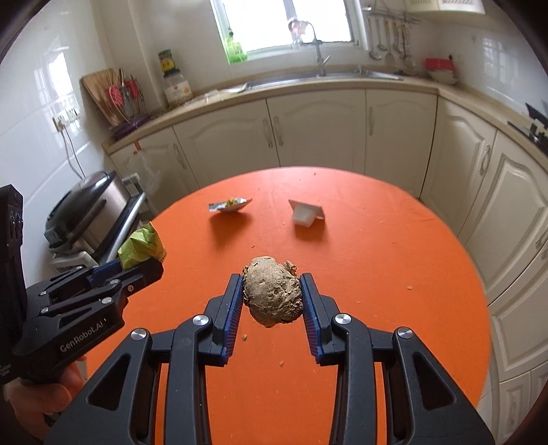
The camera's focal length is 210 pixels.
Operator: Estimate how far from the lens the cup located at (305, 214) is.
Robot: It's about 10.8 inches away.
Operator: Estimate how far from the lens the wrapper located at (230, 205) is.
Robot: It's about 12.7 inches away.
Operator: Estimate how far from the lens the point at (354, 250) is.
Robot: It's about 9.4 inches away.
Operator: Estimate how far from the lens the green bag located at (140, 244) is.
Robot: It's about 5.2 inches away.
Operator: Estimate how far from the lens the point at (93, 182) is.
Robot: It's about 20.7 inches away.
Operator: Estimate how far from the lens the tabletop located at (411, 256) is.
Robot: It's about 8.3 inches away.
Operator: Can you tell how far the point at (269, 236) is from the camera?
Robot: I'd say 11.2 inches.
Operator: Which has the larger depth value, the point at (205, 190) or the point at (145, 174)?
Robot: The point at (145, 174), I'd say.
